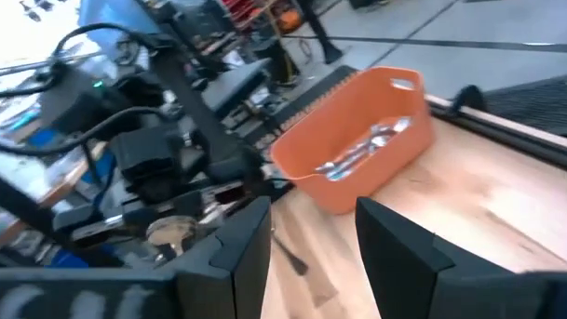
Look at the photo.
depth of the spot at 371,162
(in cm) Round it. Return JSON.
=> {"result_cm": 48}
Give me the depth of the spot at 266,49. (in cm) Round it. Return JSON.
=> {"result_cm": 384}
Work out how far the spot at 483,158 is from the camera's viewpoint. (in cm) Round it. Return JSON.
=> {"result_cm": 44}
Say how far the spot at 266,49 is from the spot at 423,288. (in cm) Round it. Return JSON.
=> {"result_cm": 404}
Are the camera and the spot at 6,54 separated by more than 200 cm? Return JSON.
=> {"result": true}
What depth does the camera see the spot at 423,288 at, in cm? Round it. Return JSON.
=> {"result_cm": 6}
